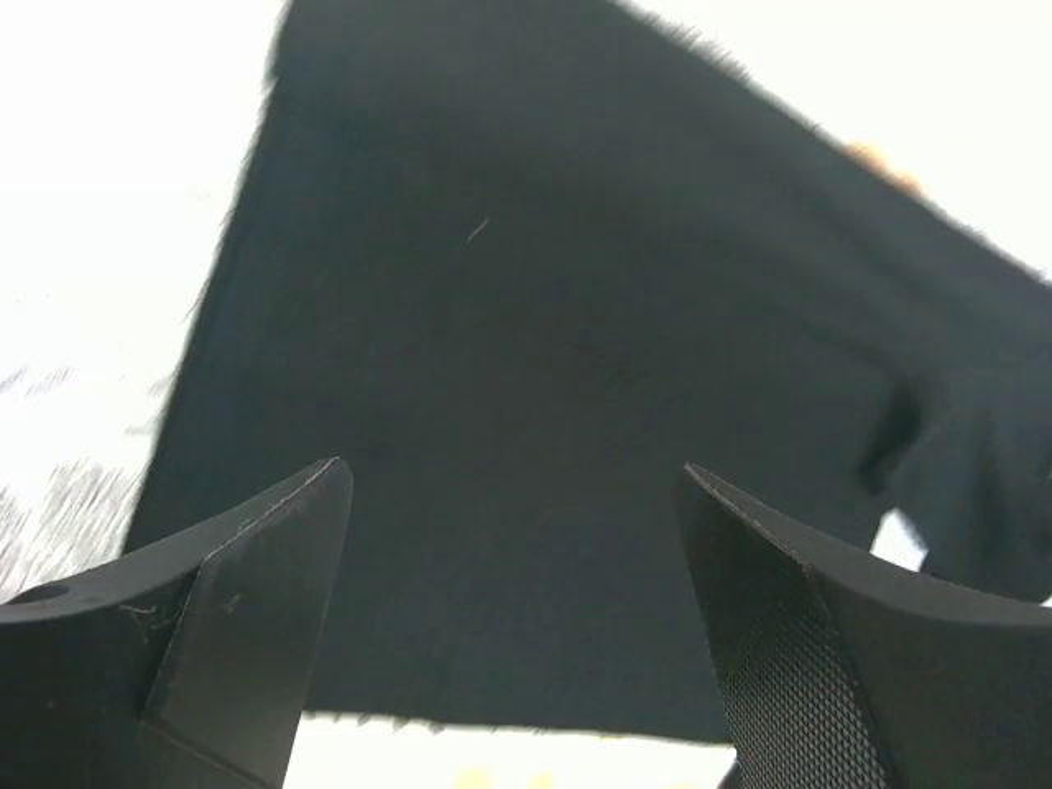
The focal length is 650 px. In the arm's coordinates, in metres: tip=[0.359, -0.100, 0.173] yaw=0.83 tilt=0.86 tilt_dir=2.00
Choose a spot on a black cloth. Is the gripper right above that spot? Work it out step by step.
Black cloth: pixel (543, 329)
Spot straight below the gripper: (367, 405)
Offset right in the picture ≈ 0.086 m
Offset up in the picture ≈ 0.034 m
Picture right, in the arm's axes = (cos(yaw), sin(yaw)) = (cos(0.83), sin(0.83)) = (0.675, 0.738)
Picture up, in the arm's axes = (-sin(yaw), cos(yaw)) = (-0.738, 0.675)
Move = offset right × picture right + offset up × picture up = 0.086 × (0.675, 0.738) + 0.034 × (-0.738, 0.675) = (0.033, 0.086) m
New position = tip + move = (0.359, -0.100) + (0.033, 0.086) = (0.392, -0.014) m
Length of the move = √(0.033² + 0.086²) = 0.092 m
Lined up (within 0.02 m)? 0.092 ≥ 0.02, so no
